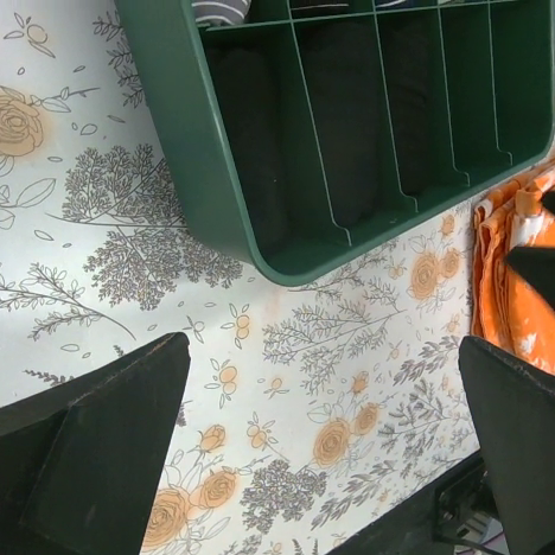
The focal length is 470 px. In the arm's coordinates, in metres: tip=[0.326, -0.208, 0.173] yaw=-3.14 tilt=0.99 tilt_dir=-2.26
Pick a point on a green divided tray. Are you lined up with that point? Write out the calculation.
Green divided tray: at (472, 136)
Going straight down, the gripper lands at: (135, 285)
Gap right in the image ≈ 0.249 m
Gap up in the image ≈ 0.099 m
Image right, in the arm's axes = (cos(yaw), sin(yaw)) = (cos(-3.14), sin(-3.14)) = (-1.000, -0.002)
Image up, in the arm's axes = (-sin(yaw), cos(yaw)) = (0.002, -1.000)
Move = gap right × image right + gap up × image up = 0.249 × (-1.000, -0.002) + 0.099 × (0.002, -1.000) = (-0.249, -0.099) m
Goal = tip + move = (0.326, -0.208) + (-0.249, -0.099) = (0.077, -0.307) m
Length of the move = √((-0.249)² + (-0.099)²) = 0.268 m
Lined up (within 0.02 m)? 0.268 ≥ 0.02, so no
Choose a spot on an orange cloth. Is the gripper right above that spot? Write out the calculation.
Orange cloth: at (511, 319)
Going straight down, the gripper lands at: (135, 285)
Gap right in the image ≈ 0.366 m
Gap up in the image ≈ -0.072 m
Image right, in the arm's axes = (cos(yaw), sin(yaw)) = (cos(-3.14), sin(-3.14)) = (-1.000, -0.002)
Image up, in the arm's axes = (-sin(yaw), cos(yaw)) = (0.002, -1.000)
Move = gap right × image right + gap up × image up = 0.366 × (-1.000, -0.002) + (-0.072) × (0.002, -1.000) = (-0.366, 0.071) m
Goal = tip + move = (0.326, -0.208) + (-0.366, 0.071) = (-0.040, -0.137) m
Length of the move = √((-0.366)² + 0.071²) = 0.373 m
Lined up (within 0.02 m)? 0.373 ≥ 0.02, so no
